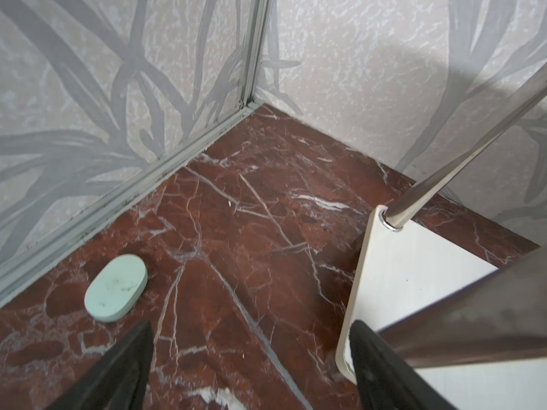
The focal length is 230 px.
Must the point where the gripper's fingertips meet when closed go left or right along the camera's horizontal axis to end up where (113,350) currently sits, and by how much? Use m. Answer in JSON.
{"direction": "left", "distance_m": 0.043}

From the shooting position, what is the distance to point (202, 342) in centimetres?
22.4

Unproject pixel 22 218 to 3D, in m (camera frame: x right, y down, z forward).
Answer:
(-0.302, 0.015, 0.250)

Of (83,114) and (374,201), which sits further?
(374,201)

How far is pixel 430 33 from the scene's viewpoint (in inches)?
15.55

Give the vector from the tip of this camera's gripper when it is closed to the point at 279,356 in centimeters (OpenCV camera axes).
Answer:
(1.5, 9.5, 14.3)

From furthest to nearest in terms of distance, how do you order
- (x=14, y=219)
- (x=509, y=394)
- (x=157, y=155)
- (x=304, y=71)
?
1. (x=304, y=71)
2. (x=157, y=155)
3. (x=14, y=219)
4. (x=509, y=394)

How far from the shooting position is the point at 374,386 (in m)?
0.083

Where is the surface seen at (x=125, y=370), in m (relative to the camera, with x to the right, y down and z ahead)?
(-0.049, 0.051, 0.072)

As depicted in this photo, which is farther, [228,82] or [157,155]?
[228,82]

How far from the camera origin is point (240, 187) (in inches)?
14.19

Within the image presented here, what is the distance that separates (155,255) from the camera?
0.261 metres

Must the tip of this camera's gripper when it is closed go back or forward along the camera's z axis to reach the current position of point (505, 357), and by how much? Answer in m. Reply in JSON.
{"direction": "forward", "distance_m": 0.022}

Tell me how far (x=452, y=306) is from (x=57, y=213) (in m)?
0.420

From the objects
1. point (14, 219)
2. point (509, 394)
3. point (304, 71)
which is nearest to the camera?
point (509, 394)

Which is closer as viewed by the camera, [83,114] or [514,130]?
[83,114]

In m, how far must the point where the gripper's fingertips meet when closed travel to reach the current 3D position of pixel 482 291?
0.114

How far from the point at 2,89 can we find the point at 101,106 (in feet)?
0.311

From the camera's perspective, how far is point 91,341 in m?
0.198

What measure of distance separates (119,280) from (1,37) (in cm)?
22.1

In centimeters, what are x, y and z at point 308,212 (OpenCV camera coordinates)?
(5.3, 1.1, 36.8)

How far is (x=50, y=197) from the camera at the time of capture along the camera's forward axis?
269 mm

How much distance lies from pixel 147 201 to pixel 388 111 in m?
0.472

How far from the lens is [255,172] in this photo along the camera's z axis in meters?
0.390

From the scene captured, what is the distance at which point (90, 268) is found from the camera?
0.232 meters

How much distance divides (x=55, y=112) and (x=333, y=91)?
1.559 ft

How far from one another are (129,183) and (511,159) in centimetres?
66.4
